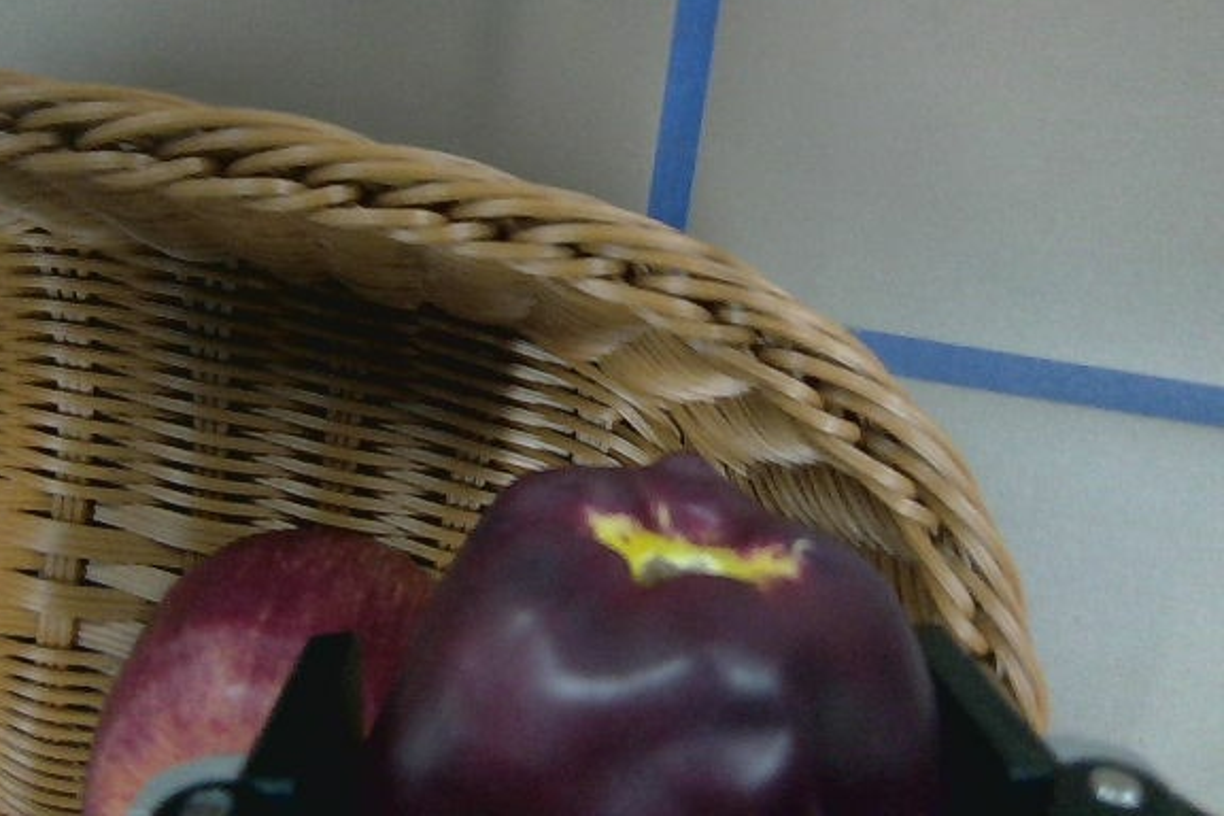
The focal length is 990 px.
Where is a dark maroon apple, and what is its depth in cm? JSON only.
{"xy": [640, 644], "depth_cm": 12.4}
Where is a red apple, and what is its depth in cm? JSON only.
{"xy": [200, 678], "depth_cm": 18.7}
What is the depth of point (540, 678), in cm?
12.2
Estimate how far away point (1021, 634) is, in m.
0.185
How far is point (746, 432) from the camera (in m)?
0.211
